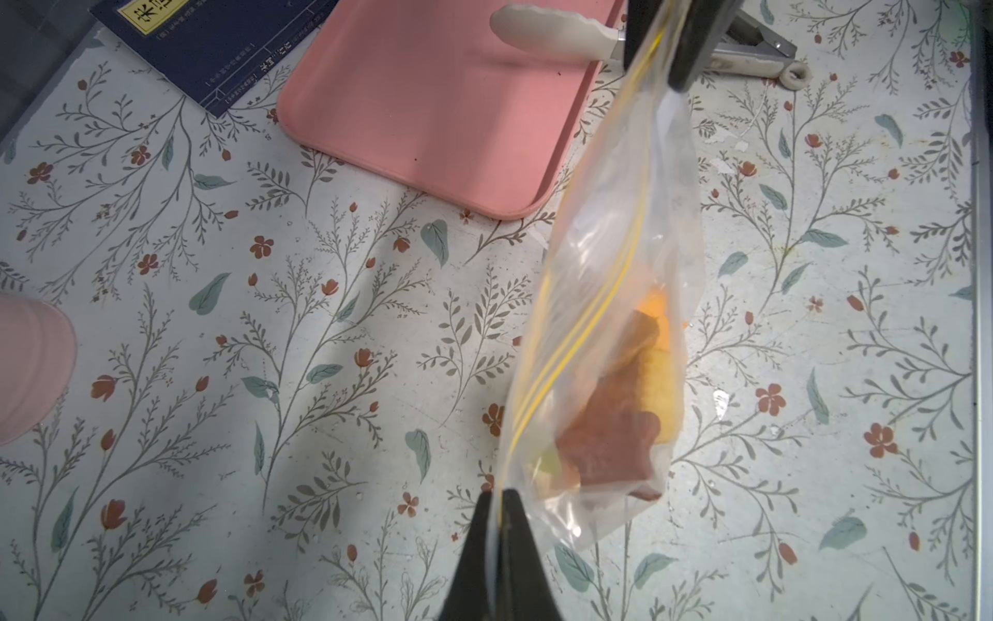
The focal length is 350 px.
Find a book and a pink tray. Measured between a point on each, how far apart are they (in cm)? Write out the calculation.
Book: pixel (212, 44), depth ≈ 28.3 cm
Pink tray: pixel (411, 95), depth ≈ 27.4 cm
Gap in the image plane ≈ 17.1 cm
Depth gap = 28.3 - 27.4 = 0.9 cm
Distance = √(gap in the image plane² + depth gap²) = √(17.1² + 0.9²) = 17.1 cm
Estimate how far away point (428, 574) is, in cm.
19.2
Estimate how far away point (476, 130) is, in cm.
26.4
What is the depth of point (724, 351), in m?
0.220
